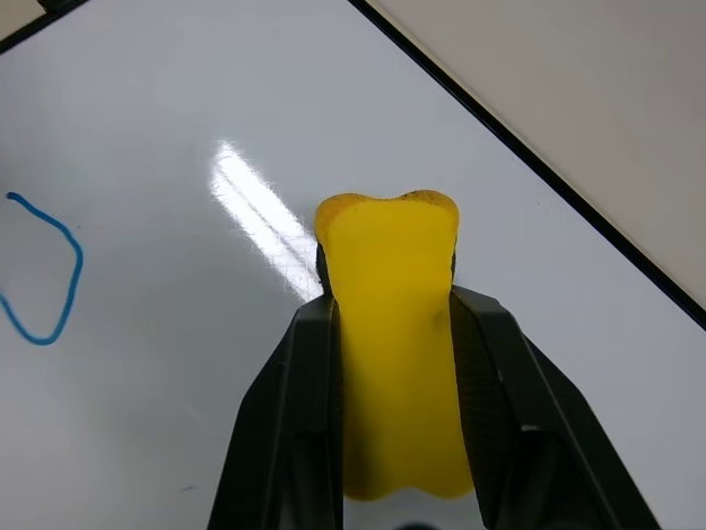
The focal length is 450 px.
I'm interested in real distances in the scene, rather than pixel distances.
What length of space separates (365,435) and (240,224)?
0.267 feet

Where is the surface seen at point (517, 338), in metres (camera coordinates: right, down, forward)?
(0.027, 0.012, 0.074)

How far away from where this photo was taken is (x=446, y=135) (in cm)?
14.8

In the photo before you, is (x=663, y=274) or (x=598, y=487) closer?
(x=598, y=487)

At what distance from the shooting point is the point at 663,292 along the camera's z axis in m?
0.14

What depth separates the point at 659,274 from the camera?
0.452ft

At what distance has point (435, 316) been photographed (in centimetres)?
9.7

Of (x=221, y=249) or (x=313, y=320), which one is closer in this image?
(x=313, y=320)

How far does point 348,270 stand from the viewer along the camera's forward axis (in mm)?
98

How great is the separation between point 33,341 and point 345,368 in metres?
0.10

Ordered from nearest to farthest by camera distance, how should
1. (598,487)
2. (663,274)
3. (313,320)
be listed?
(598,487)
(313,320)
(663,274)

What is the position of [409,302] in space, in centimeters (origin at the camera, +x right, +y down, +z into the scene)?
(1.2, 0.8, 9.7)

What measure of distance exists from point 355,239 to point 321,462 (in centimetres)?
5.1

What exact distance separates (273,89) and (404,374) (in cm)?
11.1

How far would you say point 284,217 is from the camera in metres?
0.14

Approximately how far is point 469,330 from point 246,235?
8.4 centimetres

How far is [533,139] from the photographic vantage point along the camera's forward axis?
149 mm

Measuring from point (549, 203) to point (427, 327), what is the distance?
72 mm

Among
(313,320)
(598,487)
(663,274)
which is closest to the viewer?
(598,487)

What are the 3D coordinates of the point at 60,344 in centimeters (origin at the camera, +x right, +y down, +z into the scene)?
(-8.9, 2.4, 13.4)

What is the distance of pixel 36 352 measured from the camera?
13.3 centimetres

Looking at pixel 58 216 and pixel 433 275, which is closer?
pixel 433 275

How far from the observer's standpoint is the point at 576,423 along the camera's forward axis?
0.06 m
